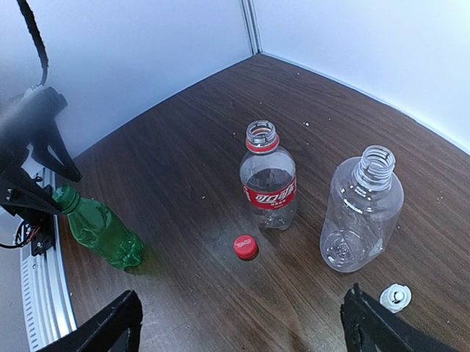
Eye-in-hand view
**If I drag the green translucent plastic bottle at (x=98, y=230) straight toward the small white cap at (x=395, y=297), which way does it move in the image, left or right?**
right

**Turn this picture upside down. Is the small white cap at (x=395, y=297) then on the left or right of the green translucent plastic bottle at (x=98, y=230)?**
left

